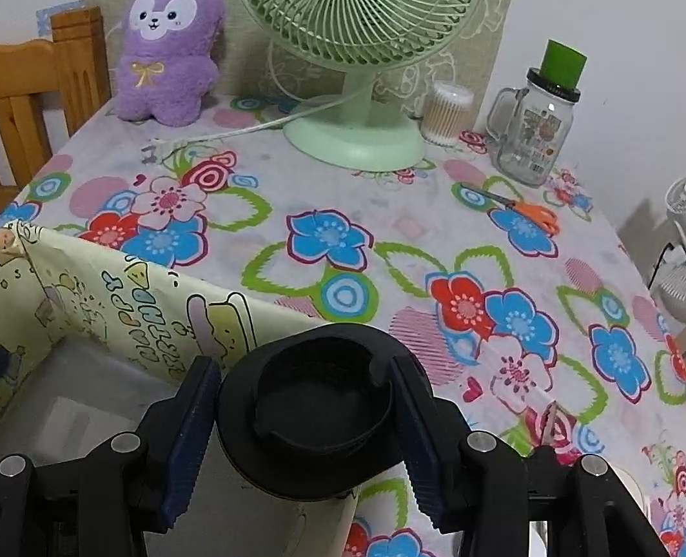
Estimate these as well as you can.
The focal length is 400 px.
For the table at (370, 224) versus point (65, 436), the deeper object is the table at (370, 224).
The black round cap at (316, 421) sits 10.8 centimeters from the camera.
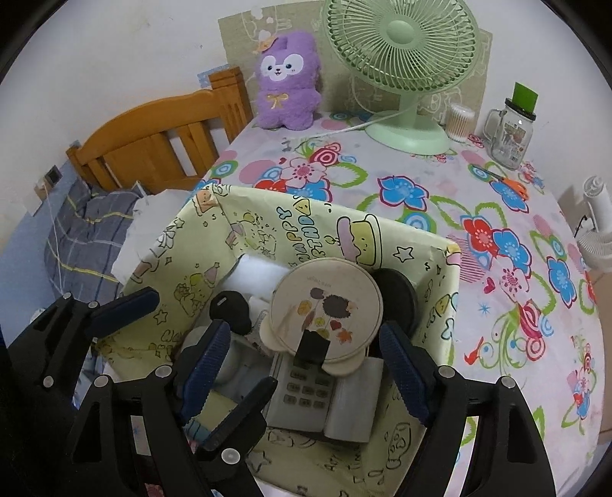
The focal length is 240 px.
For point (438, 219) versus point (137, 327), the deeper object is point (438, 219).
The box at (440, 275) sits 12.4 centimeters from the camera.
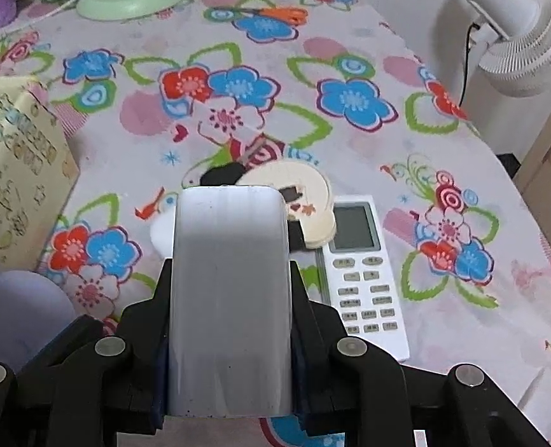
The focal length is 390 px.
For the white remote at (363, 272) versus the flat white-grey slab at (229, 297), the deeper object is the white remote.
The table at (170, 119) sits 32.8 centimeters from the camera.
